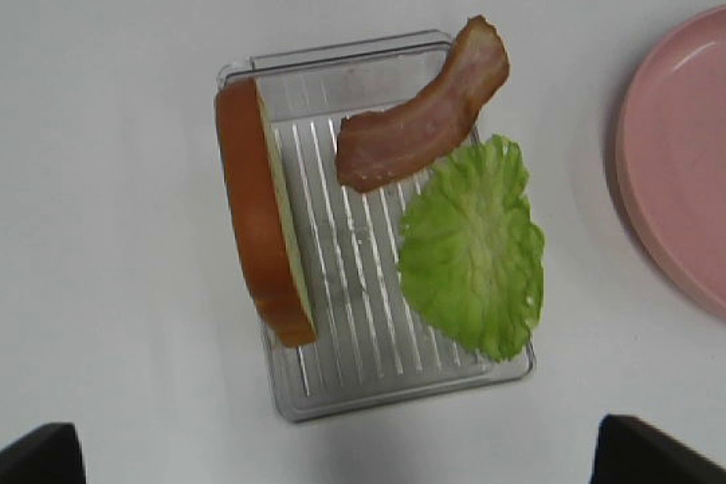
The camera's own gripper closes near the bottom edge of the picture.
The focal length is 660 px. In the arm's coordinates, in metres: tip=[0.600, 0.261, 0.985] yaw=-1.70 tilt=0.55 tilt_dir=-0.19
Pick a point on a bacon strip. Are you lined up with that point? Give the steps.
Bacon strip: at (384, 146)
Where the gripper would land: (311, 432)
Gap right in the picture: about 0.041 m
Gap up in the picture: about 0.169 m
Picture right, in the arm's axes = (cos(yaw), sin(yaw)) = (cos(-1.70), sin(-1.70)) = (-0.129, -0.992)
Picture up, in the arm's axes = (-sin(yaw), cos(yaw)) = (0.992, -0.129)
Move = gap right * picture right + gap up * picture up = 0.041 * (-0.129, -0.992) + 0.169 * (0.992, -0.129) = (0.162, -0.062) m
Target = tip + move = (0.600, 0.261) + (0.162, -0.062) = (0.762, 0.199) m
Length of the move = sqrt(0.162^2 + (-0.062)^2) = 0.173 m
Lined up (within 0.02 m)? 0.173 >= 0.02, so no
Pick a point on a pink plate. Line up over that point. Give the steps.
Pink plate: at (694, 126)
Where the gripper would land: (311, 432)
Gap right in the picture: about 0.234 m
Gap up in the picture: about 0.188 m
Picture right, in the arm's axes = (cos(yaw), sin(yaw)) = (cos(-1.70), sin(-1.70)) = (-0.129, -0.992)
Picture up, in the arm's axes = (-sin(yaw), cos(yaw)) = (0.992, -0.129)
Move = gap right * picture right + gap up * picture up = 0.234 * (-0.129, -0.992) + 0.188 * (0.992, -0.129) = (0.156, -0.256) m
Target = tip + move = (0.600, 0.261) + (0.156, -0.256) = (0.756, 0.005) m
Length of the move = sqrt(0.156^2 + (-0.256)^2) = 0.300 m
Lined up already (within 0.02 m)? 0.300 >= 0.02, so no
